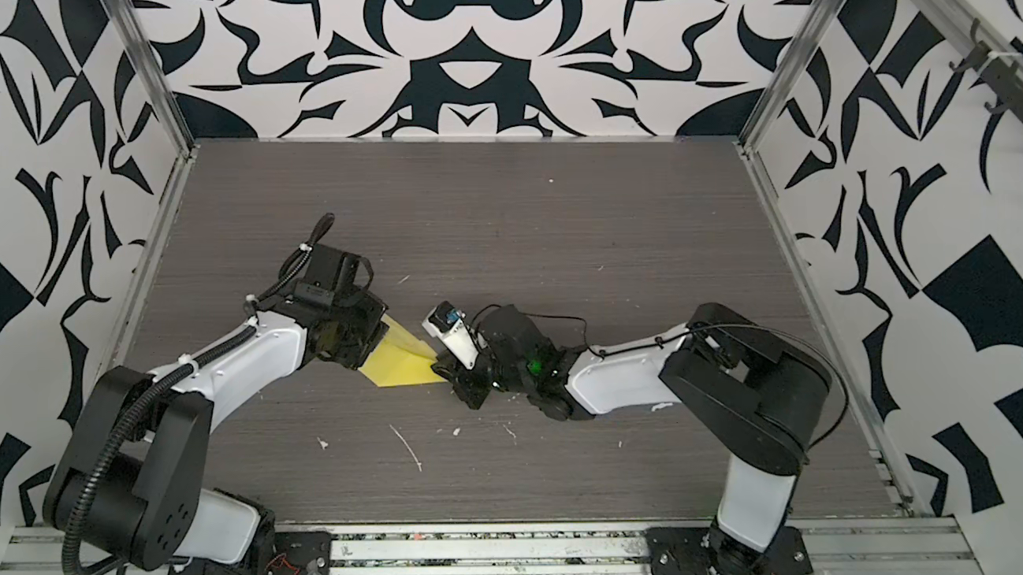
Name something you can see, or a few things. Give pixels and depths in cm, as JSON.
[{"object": "aluminium front rail frame", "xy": [923, 562], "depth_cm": 77.6}]
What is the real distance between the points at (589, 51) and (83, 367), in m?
1.031
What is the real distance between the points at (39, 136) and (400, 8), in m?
0.596
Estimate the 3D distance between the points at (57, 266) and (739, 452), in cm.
91.2
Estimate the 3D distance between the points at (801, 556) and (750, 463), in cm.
38.4
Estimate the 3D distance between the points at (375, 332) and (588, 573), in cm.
40.5
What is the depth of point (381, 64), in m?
1.156
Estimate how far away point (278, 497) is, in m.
0.820
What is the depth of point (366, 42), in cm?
111.2
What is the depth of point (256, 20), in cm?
107.3
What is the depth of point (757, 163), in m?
1.274
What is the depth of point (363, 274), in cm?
76.5
